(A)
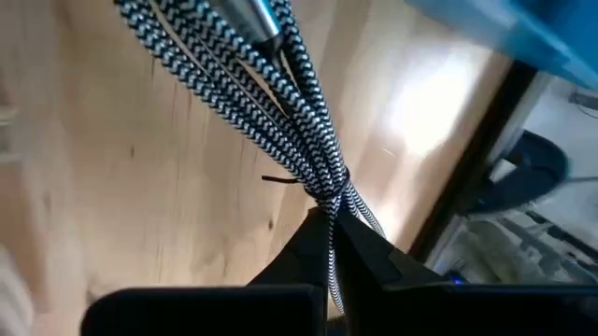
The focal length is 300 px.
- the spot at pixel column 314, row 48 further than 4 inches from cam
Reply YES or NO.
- YES
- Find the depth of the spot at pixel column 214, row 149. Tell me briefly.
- I'd estimate 5.1 inches.
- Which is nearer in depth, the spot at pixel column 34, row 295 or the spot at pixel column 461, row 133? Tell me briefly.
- The spot at pixel column 34, row 295 is the nearer one.
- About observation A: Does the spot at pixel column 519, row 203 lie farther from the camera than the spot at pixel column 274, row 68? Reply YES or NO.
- YES
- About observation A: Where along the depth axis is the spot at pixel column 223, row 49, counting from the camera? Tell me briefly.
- Maybe 3.0 inches.
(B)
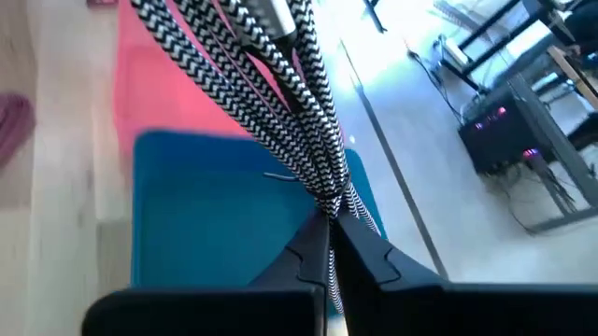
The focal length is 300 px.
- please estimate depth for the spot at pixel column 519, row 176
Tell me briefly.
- It's roughly 99.1 inches from the lens.
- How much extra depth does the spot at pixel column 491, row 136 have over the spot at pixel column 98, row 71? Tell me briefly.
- The spot at pixel column 491, row 136 sits 79.6 inches further back.
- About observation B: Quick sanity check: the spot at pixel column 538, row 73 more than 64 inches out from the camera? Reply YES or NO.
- YES
